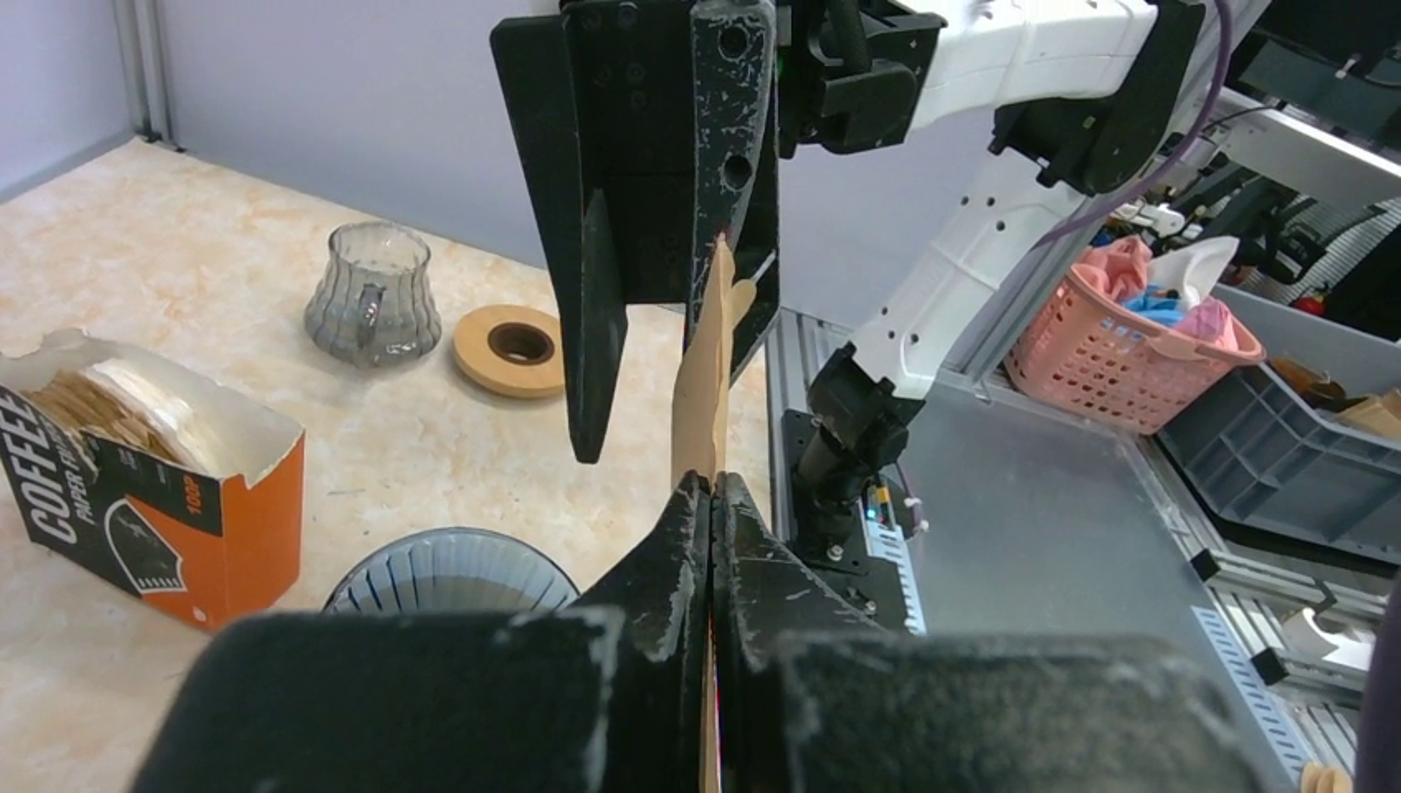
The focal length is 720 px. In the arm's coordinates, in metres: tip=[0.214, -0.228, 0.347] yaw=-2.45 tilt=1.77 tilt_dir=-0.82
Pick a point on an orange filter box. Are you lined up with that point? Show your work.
Orange filter box: at (187, 536)
Where the gripper would land, going straight down: below the picture
Error right in the picture ≈ -0.213 m
Error up in the picture ≈ 0.135 m
Picture right, in the arm's axes = (cos(yaw), sin(yaw)) = (cos(-2.45), sin(-2.45)) = (-0.770, -0.638)
Picture up, in the arm's axes = (-sin(yaw), cos(yaw)) = (0.638, -0.770)
Move = error right × picture right + error up × picture up = -0.213 × (-0.770, -0.638) + 0.135 × (0.638, -0.770) = (0.250, 0.032) m
Target = tip + move = (0.214, -0.228) + (0.250, 0.032) = (0.464, -0.196) m
Length of the move = √(0.250² + 0.032²) = 0.252 m
Lined up (within 0.02 m)? 0.252 ≥ 0.02, so no
